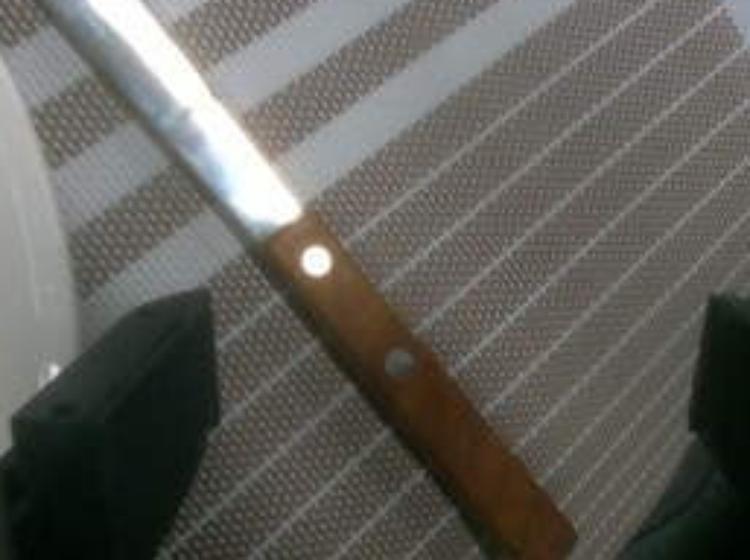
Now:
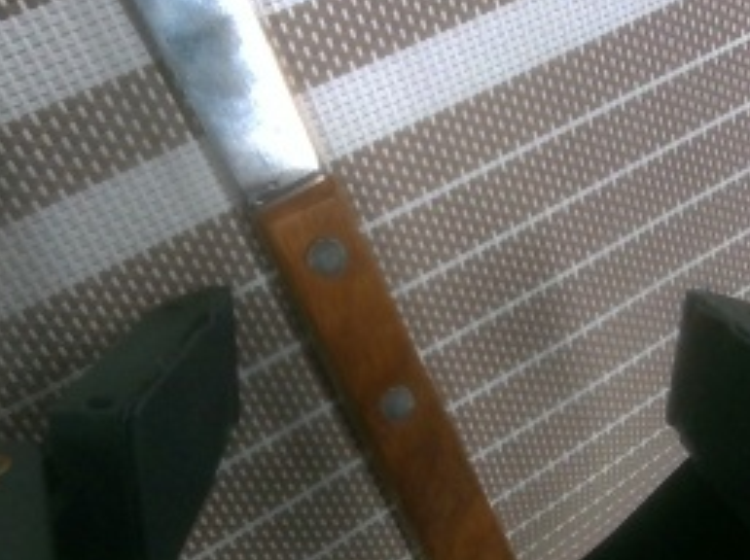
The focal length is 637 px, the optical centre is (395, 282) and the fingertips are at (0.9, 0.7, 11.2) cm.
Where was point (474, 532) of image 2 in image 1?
[495, 464]
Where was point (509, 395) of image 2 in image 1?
[496, 354]
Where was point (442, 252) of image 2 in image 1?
[407, 251]
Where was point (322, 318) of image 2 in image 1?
[326, 313]
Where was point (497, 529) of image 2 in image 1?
[517, 466]
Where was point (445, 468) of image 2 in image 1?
[453, 412]
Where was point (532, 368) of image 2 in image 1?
[509, 329]
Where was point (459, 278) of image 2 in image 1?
[427, 268]
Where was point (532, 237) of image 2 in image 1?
[475, 226]
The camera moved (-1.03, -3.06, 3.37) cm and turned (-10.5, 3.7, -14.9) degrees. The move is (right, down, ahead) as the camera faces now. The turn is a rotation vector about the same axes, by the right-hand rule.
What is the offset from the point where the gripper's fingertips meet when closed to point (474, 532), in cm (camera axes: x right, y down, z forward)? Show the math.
Match in image 1: (495, 464)
Lens distortion: small
Corrected for the turn = (495, 464) rotated by (10.5, -3.7, 14.9) degrees = (418, 357)
Parallax in y = 357 - 532 = -175 px
Pixels from centre = 357 - 282 = 75 px
Depth = (focal length * move down - pixels from centre * move ahead) / parallax = (637 * (-3.06) - 75 * 3.37) / (-175) = (-1949.22 - 252.75) / (-175) = -2201.97 / (-175) = 12.6 cm
Right of the camera = (x - centre x) * depth / focal length = (474 - 395) * 12.6 / 637 = 1.6 cm
Down from the camera = (y - centre y) * depth / focal length = (532 - 282) * 12.6 / 637 = 4.9 cm
From the fingertips = (right, down, depth) - fingertips = (1.6, 4.9, 12.6) - (0.9, 0.7, 11.2) = (0.7, 4.2, 1.4) cm
Between the fingers? no
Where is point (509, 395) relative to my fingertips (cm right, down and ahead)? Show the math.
Match in image 1: (496, 354)
Lens distortion: small
Corrected for the turn = (496, 354) rotated by (10.5, -3.7, 14.9) degrees = (447, 256)
Parallax in y = 256 - 395 = -139 px
Pixels from centre = 256 - 282 = -26 px
Depth = (focal length * move down - pixels from centre * move ahead) / parallax = (637 * (-3.06) - (-26) * 3.37) / (-139) = (-1949.22 - (-87.62)) / (-139) = -1861.6 / (-139) = 13.4 cm
Right of the camera = (x - centre x) * depth / focal length = (509 - 395) * 13.4 / 637 = 2.4 cm
Down from the camera = (y - centre y) * depth / focal length = (395 - 282) * 13.4 / 637 = 2.4 cm
From the fingertips = (right, down, depth) - fingertips = (2.4, 2.4, 13.4) - (0.9, 0.7, 11.2) = (1.5, 1.7, 2.2) cm
Between the fingers? no
